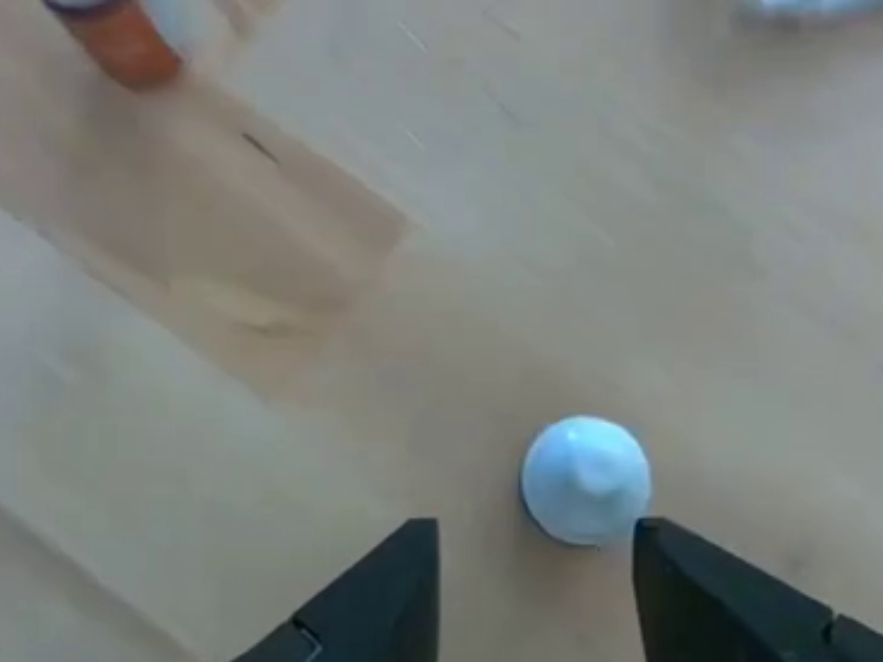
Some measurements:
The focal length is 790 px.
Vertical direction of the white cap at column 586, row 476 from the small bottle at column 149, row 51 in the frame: down
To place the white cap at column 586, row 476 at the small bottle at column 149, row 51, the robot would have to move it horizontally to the left in the image.
